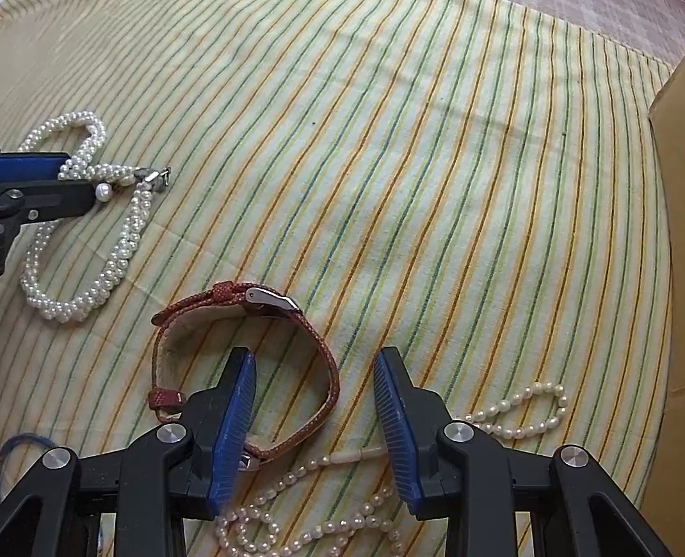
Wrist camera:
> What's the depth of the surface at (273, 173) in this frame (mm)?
146 mm from the camera.
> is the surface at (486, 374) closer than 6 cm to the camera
no
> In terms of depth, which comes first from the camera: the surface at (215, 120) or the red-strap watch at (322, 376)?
The closer one is the red-strap watch at (322, 376).
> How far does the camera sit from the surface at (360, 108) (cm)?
About 15.7 cm from the camera.
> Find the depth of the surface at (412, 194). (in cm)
About 14.2 cm.
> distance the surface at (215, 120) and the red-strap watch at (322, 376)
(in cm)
11.7 cm
